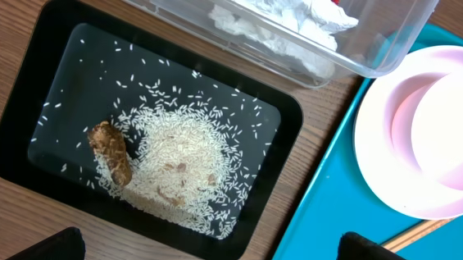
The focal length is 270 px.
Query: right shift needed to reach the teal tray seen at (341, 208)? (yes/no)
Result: yes
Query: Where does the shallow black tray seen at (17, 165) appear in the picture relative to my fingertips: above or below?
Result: The shallow black tray seen at (17, 165) appears above the fingertips in the picture.
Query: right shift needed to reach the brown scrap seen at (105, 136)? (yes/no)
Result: no
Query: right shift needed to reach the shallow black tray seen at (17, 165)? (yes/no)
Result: no
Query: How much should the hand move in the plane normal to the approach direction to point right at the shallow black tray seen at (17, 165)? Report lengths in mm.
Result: Go 206 millimetres to the left and 67 millimetres down.
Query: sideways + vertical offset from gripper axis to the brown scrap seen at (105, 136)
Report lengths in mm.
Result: The in-plane displacement from the gripper axis to the brown scrap seen at (105, 136) amounts to 108 millimetres to the left and 36 millimetres down.
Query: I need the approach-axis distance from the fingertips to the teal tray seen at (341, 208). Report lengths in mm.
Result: Looks like 176 millimetres.
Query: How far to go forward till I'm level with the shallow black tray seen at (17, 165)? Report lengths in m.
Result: Estimated 0.171 metres.
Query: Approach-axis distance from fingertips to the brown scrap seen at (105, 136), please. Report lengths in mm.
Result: The brown scrap seen at (105, 136): 176 millimetres.
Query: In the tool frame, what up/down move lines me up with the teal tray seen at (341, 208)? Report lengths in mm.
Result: In the tool frame, the vertical correction needed to align with the teal tray seen at (341, 208) is 127 millimetres down.
